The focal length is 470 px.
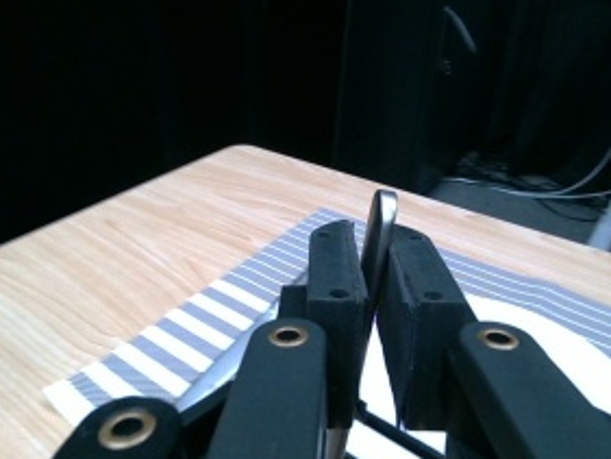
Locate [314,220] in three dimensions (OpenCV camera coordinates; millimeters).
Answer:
(10, -9, 478)

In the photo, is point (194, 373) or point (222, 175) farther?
point (222, 175)

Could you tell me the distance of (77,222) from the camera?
0.479 meters

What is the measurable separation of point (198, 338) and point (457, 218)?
0.286 metres

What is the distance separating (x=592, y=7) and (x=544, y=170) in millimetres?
613

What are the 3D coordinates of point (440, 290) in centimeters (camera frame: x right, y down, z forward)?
(2.2, 1.0, 7.6)

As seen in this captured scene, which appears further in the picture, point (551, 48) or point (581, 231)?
point (551, 48)

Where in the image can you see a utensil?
(379, 216)

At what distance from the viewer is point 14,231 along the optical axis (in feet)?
3.912

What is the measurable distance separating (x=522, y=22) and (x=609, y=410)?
1.865 meters

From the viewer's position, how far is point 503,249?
43.2 centimetres

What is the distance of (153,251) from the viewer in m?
0.435

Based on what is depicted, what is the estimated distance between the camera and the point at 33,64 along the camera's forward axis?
1.092 meters

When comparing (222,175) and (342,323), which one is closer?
(342,323)

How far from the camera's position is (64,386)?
1.006 ft

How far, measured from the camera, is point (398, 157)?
1567mm

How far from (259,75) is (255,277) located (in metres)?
1.186

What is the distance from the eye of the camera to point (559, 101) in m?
1.755
